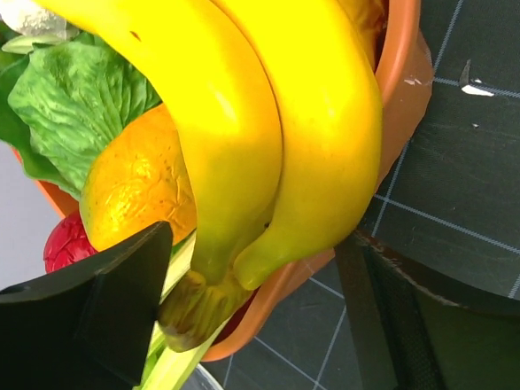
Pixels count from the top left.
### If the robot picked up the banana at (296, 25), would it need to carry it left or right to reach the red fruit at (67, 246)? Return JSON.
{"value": "left"}

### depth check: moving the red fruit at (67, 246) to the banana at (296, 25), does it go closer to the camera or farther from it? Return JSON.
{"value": "closer"}

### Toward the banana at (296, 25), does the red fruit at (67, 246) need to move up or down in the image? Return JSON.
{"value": "up"}

